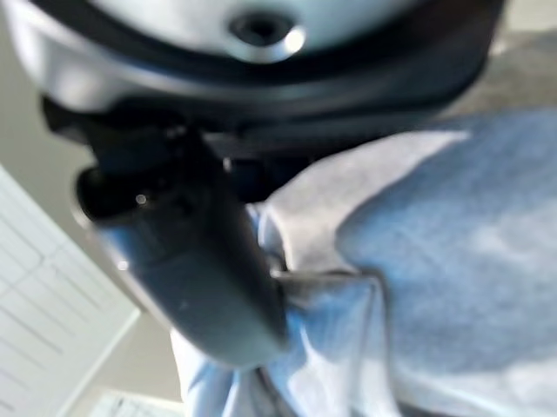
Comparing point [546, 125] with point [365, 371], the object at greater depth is point [365, 371].
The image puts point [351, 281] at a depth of 86 mm.
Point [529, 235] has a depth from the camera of 70 mm.
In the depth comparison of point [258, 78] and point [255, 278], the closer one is point [258, 78].
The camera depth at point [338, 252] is 89 mm.
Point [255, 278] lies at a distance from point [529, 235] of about 74 mm.
